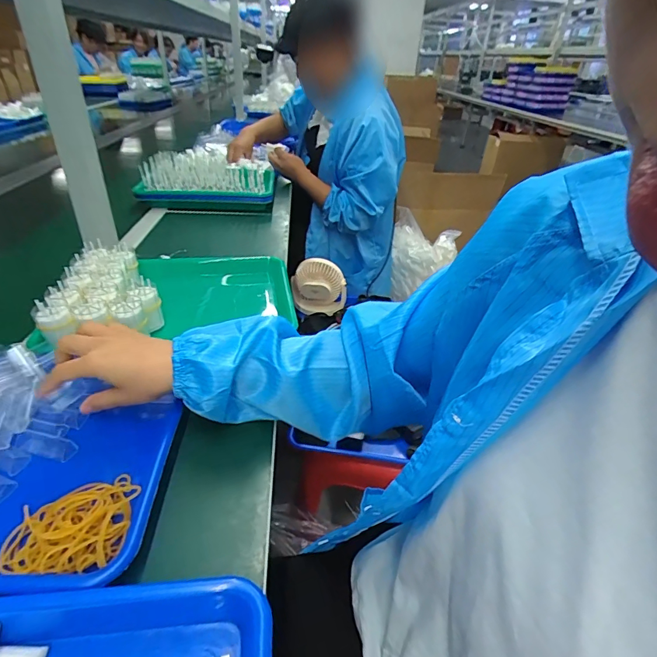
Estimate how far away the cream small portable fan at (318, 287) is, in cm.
122.9
